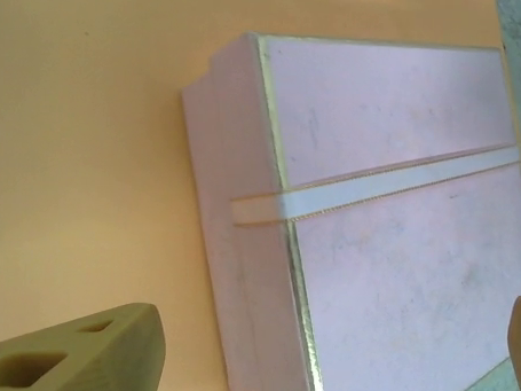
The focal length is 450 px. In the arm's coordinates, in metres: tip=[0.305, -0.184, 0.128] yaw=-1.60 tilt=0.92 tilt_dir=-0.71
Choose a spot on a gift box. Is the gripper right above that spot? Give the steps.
Gift box: pixel (357, 166)
Spot straight below the gripper: (155, 285)
Gap right in the picture ~ 0.044 m
Gap up in the picture ~ 0.043 m
Picture right, in the arm's axes = (cos(yaw), sin(yaw)) = (cos(-1.60), sin(-1.60)) = (-0.029, -1.000)
Picture up, in the arm's axes = (-sin(yaw), cos(yaw)) = (1.000, -0.029)
Move = gap right * picture right + gap up * picture up = 0.044 * (-0.029, -1.000) + 0.043 * (1.000, -0.029) = (0.042, -0.045) m
Goal = tip + move = (0.305, -0.184) + (0.042, -0.045) = (0.347, -0.229) m
Length of the move = sqrt(0.042**2 + (-0.045)**2) = 0.062 m
Lined up (within 0.02 m)? 0.062 >= 0.02, so no
